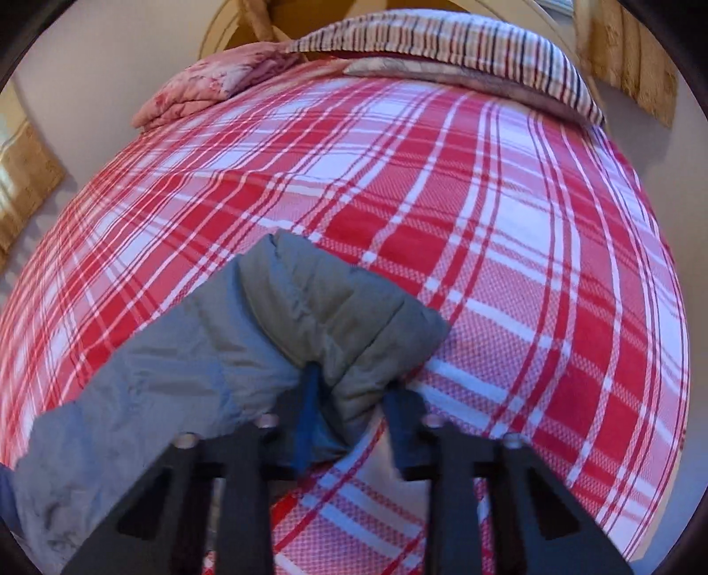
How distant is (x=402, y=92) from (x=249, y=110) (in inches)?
11.44

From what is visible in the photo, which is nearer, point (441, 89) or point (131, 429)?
point (131, 429)

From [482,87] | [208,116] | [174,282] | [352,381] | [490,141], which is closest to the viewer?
[352,381]

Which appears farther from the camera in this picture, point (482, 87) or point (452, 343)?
point (482, 87)

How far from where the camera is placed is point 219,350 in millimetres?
130

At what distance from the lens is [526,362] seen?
4.32 inches

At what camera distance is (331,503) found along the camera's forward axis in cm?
9.6

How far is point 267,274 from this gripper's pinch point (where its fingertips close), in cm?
6.4

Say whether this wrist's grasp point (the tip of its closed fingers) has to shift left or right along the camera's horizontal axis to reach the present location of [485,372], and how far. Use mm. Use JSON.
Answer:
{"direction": "right", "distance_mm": 65}

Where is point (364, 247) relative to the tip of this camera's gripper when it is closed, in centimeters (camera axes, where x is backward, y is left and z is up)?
(-3.6, -1.1, 7.0)

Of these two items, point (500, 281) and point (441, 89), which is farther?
point (441, 89)

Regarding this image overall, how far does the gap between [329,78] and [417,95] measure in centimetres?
27.1

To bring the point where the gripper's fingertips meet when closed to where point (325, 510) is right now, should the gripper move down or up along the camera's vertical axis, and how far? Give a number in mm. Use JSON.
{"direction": "down", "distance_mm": 57}

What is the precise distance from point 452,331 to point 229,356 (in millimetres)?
112

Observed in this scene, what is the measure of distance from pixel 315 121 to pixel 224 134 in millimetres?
177

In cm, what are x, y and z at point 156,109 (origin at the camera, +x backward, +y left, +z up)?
(-58.0, 65.1, 66.4)

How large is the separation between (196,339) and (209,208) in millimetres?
153

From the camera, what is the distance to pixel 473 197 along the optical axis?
172mm

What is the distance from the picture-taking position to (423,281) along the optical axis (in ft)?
0.474

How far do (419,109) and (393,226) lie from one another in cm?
22.7

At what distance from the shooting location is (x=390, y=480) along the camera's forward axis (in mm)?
98

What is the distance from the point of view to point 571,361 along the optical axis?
103 mm

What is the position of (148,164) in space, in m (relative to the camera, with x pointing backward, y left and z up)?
(-0.390, 0.402, 0.280)

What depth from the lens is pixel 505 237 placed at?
0.149 m

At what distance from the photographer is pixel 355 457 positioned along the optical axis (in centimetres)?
10.6

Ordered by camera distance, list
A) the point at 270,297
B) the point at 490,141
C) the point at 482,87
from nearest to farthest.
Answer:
the point at 270,297 < the point at 490,141 < the point at 482,87

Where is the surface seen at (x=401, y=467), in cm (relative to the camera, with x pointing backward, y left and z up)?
(-6.1, -1.5, -4.4)
